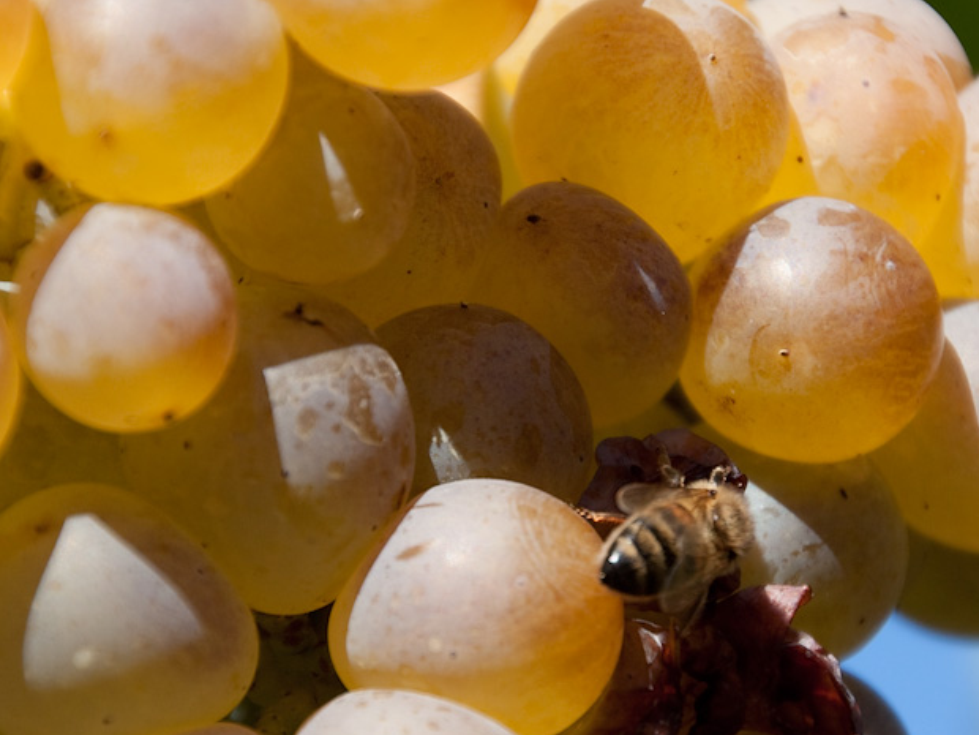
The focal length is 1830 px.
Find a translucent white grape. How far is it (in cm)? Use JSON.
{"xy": [286, 452], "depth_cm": 12.5}
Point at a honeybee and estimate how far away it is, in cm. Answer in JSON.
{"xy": [676, 539], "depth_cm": 12.8}
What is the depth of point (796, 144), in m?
0.155
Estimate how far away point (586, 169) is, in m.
0.150
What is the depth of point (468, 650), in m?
0.123
